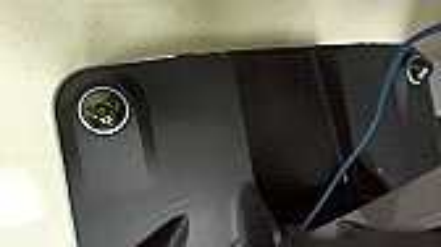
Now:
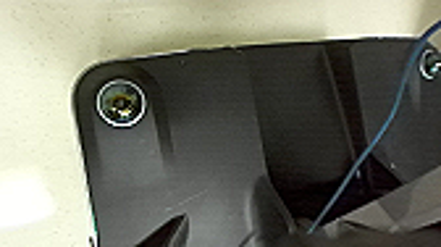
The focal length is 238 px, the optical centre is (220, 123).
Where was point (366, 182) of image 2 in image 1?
[353, 187]
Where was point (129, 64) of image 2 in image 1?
[114, 69]
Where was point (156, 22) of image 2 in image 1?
[145, 25]
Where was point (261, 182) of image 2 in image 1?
[247, 188]
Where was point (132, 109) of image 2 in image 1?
[114, 116]
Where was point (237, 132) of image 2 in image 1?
[223, 138]
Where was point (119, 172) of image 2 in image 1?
[101, 179]
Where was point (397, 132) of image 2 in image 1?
[384, 137]
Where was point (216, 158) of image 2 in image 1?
[202, 165]
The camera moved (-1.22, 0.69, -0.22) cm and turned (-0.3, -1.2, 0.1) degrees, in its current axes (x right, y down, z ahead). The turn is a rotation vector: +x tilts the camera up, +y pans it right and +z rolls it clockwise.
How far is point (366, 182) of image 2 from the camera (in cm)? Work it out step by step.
Same point in image 1: (353, 187)
Lens distortion: small
Without the rotation = (353, 187) rotated by (0.3, 1.2, -0.1) degrees = (360, 186)
Shift in x = 360 − 366 = -6 px, too small to triangulate
Depth by eye ≈ 39.6 cm
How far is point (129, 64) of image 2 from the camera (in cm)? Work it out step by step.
Same point in image 1: (114, 69)
Lens distortion: small
Without the rotation = (114, 69) rotated by (0.3, 1.2, -0.1) degrees = (120, 68)
Shift in x = 120 − 129 = -9 px, too small to triangulate
Depth by eye ≈ 28.7 cm
